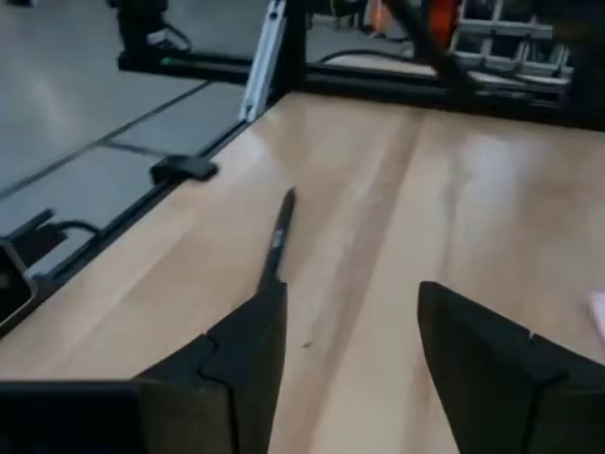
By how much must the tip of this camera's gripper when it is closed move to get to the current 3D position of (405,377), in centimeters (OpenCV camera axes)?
(4.0, 5.8, 9.8)

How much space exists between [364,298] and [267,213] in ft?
0.368

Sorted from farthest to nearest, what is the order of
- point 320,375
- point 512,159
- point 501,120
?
point 501,120 > point 512,159 > point 320,375

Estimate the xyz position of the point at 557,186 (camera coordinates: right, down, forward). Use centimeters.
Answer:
(22.4, -3.6, 34.9)

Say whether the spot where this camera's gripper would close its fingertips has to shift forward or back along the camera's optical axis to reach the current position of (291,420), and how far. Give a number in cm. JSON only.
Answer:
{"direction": "forward", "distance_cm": 8.1}

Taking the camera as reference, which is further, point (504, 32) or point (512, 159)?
point (504, 32)

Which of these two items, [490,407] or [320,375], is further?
[320,375]

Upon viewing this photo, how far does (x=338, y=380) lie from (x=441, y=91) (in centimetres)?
39.9

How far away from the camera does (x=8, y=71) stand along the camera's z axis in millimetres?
3304

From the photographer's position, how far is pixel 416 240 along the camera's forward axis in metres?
0.294

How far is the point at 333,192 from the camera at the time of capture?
34.7 centimetres

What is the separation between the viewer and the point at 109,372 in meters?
0.212

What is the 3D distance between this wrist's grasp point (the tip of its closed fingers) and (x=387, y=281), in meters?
0.158

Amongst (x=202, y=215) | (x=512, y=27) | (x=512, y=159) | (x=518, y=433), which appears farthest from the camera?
(x=512, y=27)

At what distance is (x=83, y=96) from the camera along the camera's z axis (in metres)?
2.850

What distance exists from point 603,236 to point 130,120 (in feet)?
8.683

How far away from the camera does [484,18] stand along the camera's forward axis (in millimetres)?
1777

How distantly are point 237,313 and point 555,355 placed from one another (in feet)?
0.189

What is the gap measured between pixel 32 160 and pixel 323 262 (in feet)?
7.683

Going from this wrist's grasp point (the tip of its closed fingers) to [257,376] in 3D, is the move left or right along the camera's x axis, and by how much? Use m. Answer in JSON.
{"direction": "left", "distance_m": 0.021}

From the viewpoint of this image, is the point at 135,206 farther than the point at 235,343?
Yes

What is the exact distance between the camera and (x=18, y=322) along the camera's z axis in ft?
0.779

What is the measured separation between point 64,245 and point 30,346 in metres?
0.088

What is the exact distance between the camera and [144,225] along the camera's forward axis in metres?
0.314

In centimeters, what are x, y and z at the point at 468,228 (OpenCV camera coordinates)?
(12.5, 0.1, 30.4)

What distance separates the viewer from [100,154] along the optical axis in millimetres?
2161

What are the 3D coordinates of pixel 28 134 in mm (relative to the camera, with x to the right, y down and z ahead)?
(-1587, -536, 2378)
